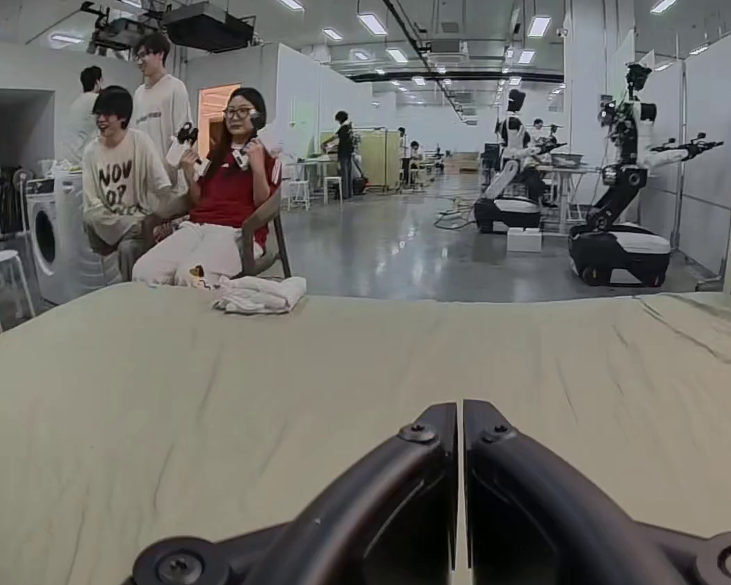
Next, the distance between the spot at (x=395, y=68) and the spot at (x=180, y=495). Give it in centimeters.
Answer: About 810.2 cm, straight-line.
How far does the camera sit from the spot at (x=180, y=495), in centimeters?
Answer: The camera is 42.8 cm from the spot at (x=180, y=495).
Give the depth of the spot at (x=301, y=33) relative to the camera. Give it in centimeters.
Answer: Approximately 685.9 cm.
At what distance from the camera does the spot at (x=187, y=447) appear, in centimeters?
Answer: About 51.3 cm from the camera.
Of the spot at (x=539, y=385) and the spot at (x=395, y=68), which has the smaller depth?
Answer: The spot at (x=539, y=385) is closest.
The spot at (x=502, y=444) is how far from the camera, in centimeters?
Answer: Close to 7.8 cm.
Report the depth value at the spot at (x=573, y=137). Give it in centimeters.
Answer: It's roughly 491.8 cm from the lens.
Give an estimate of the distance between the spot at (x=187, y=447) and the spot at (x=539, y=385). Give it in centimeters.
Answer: I get 54.4 cm.
